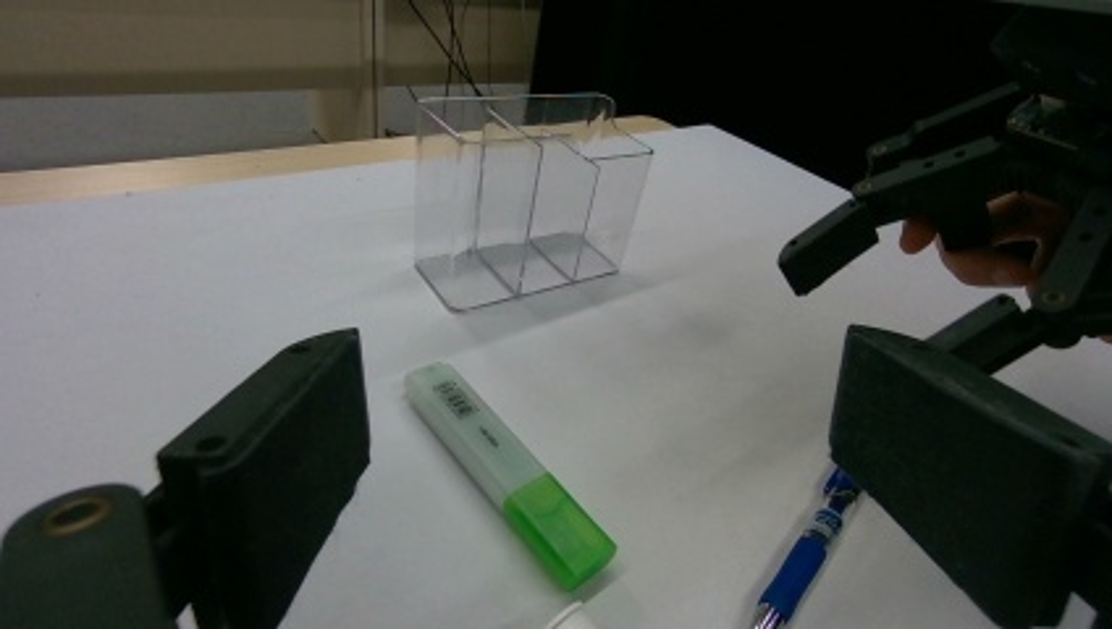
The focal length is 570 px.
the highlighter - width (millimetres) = 25
